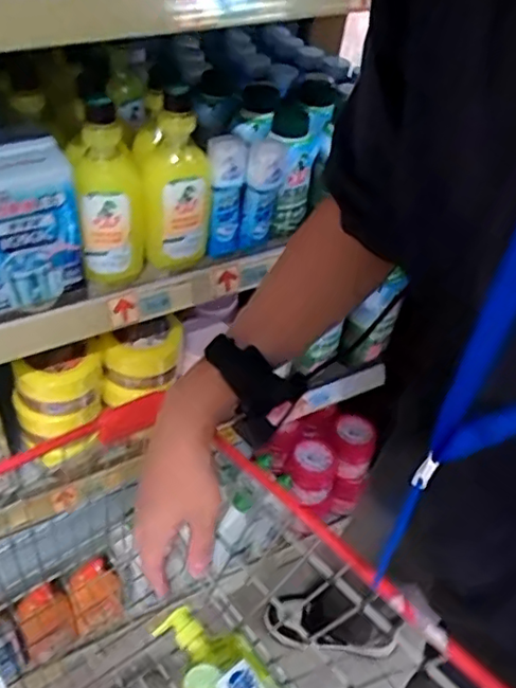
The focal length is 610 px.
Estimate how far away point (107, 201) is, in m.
0.627
